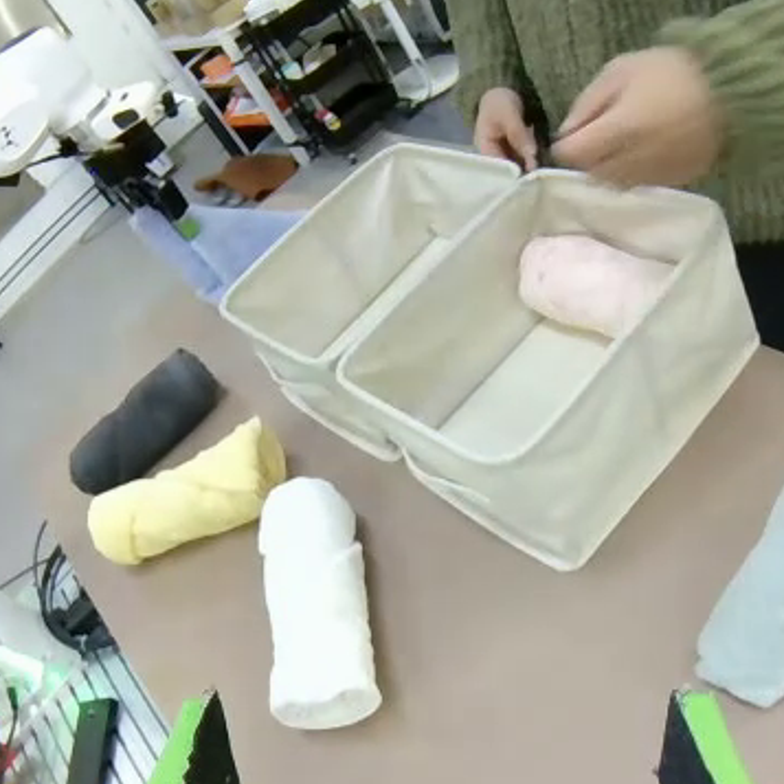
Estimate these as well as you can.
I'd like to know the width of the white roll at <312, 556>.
Approx. 7.7 centimetres.
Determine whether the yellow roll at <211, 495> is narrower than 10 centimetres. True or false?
True.
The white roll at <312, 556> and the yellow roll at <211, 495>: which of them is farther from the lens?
The yellow roll.
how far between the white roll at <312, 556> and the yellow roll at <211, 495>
Approx. 17.0 centimetres.
